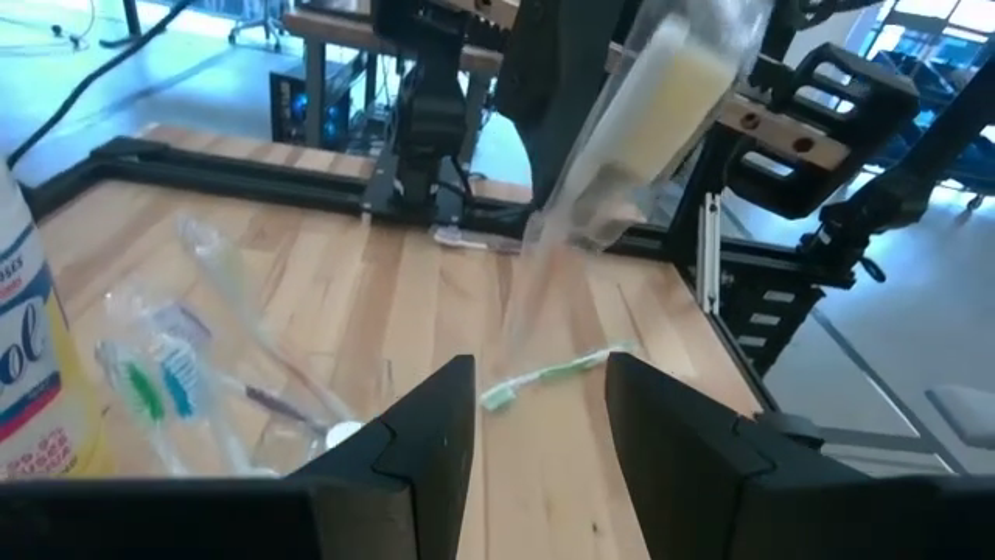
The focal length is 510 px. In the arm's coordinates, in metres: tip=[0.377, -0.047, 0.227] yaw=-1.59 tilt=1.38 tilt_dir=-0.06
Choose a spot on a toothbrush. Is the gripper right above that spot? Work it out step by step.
Toothbrush: pixel (132, 383)
Going straight down, the gripper lands: below the image
Offset right in the image: about -0.132 m
Offset up in the image: about 0.051 m
Image right, in the arm's axes = (cos(yaw), sin(yaw)) = (cos(-1.59), sin(-1.59)) = (-0.019, -1.000)
Image up, in the arm's axes = (-sin(yaw), cos(yaw)) = (1.000, -0.019)
Move = offset right * image right + offset up * image up = -0.132 * (-0.019, -1.000) + 0.051 * (1.000, -0.019) = (0.054, 0.131) m
Target = tip + move = (0.377, -0.047) + (0.054, 0.131) = (0.431, 0.084) m
Distance to move = sqrt(0.054^2 + 0.131^2) = 0.142 m
Lined up (within 0.02 m)? 0.142 >= 0.02, so no
